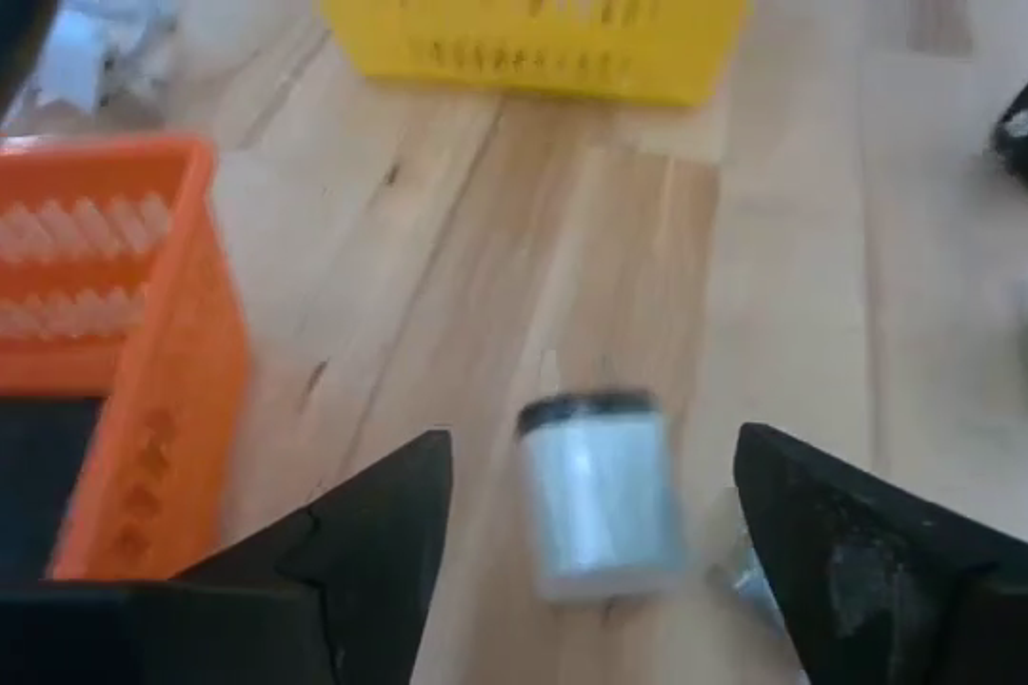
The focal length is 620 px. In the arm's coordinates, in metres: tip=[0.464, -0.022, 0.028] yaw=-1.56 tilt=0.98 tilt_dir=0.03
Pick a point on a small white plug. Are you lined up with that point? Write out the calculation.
Small white plug: at (594, 489)
Spot straight below the gripper: (600, 466)
Offset right in the image ≈ -0.001 m
Offset up in the image ≈ -0.004 m
Image right, in the arm's axes = (cos(yaw), sin(yaw)) = (cos(-1.56), sin(-1.56)) = (0.011, -1.000)
Image up, in the arm's axes = (-sin(yaw), cos(yaw)) = (1.000, 0.011)
Move = offset right × image right + offset up × image up = -0.001 × (0.011, -1.000) + (-0.004) × (1.000, 0.011) = (-0.004, 0.001) m
Target = tip + move = (0.464, -0.022) + (-0.004, 0.001) = (0.460, -0.021) m
Distance to move = √((-0.004)² + 0.001²) = 0.004 m
Lined up (within 0.02 m)? 0.004 < 0.02, so yes
